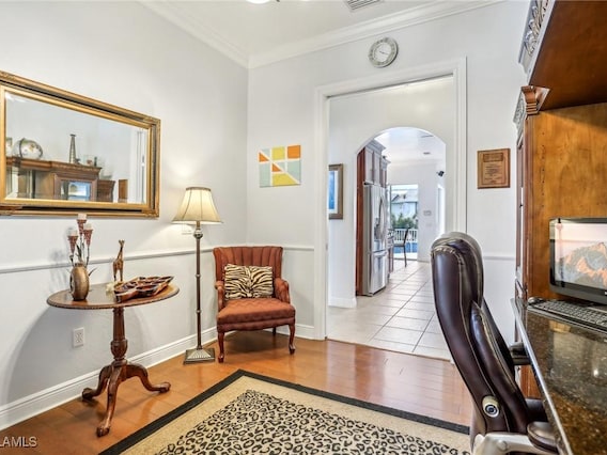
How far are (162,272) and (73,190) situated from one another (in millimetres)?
959

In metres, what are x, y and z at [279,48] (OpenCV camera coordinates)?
(-0.26, -1.95, 3.59)

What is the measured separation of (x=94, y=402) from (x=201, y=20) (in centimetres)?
323

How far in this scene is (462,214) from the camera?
9.09 feet

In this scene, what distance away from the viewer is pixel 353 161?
477 centimetres

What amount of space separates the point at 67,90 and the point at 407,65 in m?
2.69

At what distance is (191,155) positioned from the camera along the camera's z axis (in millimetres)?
3150

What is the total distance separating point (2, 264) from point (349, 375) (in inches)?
94.4

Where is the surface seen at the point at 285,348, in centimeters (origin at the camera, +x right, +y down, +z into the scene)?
(-17, 114, 311)

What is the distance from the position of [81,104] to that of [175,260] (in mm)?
1392

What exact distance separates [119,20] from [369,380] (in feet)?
10.9

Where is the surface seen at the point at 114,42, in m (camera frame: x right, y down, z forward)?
(-1.41, -1.39, 2.48)

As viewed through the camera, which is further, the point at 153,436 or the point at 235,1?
the point at 235,1

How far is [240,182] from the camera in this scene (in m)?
3.75

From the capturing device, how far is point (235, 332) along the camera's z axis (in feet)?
11.7

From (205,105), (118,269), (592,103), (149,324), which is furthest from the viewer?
(205,105)

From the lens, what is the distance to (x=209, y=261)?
11.0 ft

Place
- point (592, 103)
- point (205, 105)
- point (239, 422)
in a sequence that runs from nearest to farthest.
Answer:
point (592, 103) → point (239, 422) → point (205, 105)

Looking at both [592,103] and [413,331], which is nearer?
[592,103]

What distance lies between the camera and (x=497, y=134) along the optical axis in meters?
2.66

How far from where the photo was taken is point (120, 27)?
251cm

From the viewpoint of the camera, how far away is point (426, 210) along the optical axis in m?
10.1

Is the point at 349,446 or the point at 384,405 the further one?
the point at 384,405
